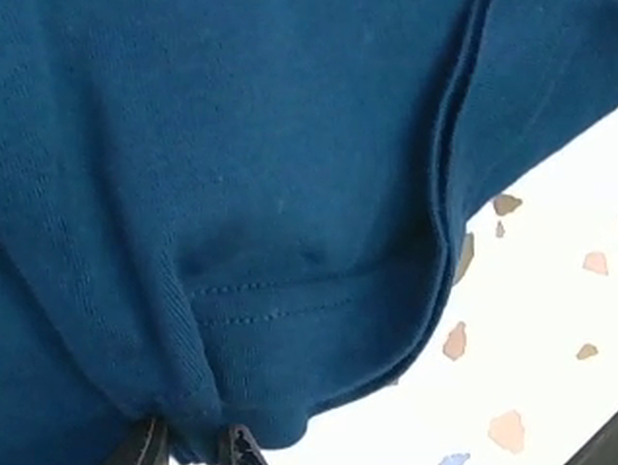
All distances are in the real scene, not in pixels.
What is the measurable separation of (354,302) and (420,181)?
0.028m

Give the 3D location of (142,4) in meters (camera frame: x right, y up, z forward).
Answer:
(-0.026, 0.035, 0.118)

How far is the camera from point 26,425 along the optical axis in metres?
0.133

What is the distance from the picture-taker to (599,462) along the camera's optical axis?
0.833 feet

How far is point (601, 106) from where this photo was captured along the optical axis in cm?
17.5

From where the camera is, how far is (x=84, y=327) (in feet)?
0.420

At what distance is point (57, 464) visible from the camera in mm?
138

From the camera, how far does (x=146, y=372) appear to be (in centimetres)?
13.5

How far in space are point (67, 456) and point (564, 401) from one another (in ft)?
0.521

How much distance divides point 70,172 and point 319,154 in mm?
45

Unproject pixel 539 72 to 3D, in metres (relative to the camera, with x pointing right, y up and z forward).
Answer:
(0.047, 0.032, 0.164)

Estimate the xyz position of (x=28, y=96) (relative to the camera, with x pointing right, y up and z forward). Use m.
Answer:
(-0.041, 0.020, 0.109)

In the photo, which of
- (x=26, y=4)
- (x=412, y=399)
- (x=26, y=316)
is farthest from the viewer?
(x=412, y=399)

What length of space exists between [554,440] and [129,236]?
16.9 centimetres

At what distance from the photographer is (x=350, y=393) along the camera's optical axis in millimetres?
157

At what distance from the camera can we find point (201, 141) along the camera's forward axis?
0.126m

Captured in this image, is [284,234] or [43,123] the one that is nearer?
[43,123]

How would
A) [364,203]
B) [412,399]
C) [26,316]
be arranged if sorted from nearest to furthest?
[26,316] → [364,203] → [412,399]

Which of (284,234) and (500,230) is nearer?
(284,234)

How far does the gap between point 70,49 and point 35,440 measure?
71 mm

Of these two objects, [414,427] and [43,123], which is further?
[414,427]

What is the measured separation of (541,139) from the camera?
172 mm
